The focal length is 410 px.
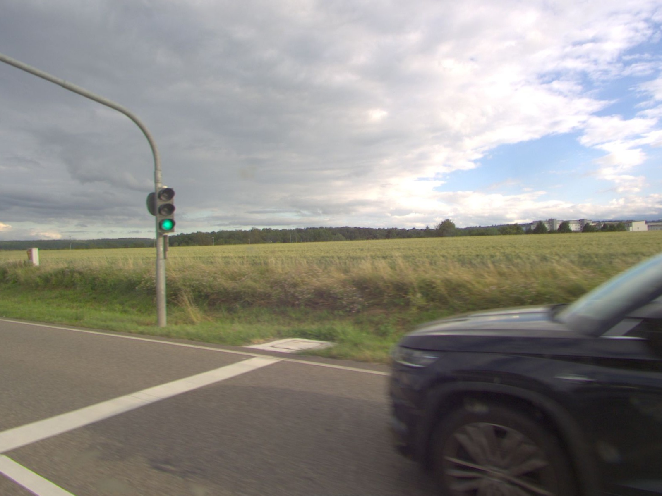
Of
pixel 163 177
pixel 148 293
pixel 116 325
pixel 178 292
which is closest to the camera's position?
pixel 116 325

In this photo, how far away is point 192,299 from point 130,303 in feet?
11.4

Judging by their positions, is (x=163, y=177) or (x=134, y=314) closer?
(x=163, y=177)

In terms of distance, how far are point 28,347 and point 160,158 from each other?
5183 mm

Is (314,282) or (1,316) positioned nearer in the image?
(314,282)

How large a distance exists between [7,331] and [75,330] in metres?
1.56

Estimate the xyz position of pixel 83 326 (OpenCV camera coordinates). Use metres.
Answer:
(-6.29, 1.93, 10.51)

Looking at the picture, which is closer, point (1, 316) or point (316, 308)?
point (316, 308)

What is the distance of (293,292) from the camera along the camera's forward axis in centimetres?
1227

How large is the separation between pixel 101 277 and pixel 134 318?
28.3 ft

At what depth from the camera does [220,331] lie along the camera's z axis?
8881mm

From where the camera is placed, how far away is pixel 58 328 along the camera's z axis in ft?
33.5

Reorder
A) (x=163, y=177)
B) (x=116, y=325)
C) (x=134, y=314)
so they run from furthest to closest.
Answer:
(x=134, y=314) > (x=163, y=177) > (x=116, y=325)

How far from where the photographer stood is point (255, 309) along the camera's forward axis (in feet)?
40.9

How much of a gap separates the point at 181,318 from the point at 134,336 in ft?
8.88

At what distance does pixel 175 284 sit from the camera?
50.7 ft

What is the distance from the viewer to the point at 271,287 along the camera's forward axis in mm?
13144

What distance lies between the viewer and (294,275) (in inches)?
506

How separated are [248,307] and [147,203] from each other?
4.24 metres

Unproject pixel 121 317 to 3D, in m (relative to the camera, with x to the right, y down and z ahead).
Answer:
(-6.09, 1.95, 11.99)

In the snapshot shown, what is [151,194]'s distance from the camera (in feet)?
35.3

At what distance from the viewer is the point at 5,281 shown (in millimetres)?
25223

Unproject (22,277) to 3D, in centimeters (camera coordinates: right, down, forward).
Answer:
(-1772, 165, 2393)
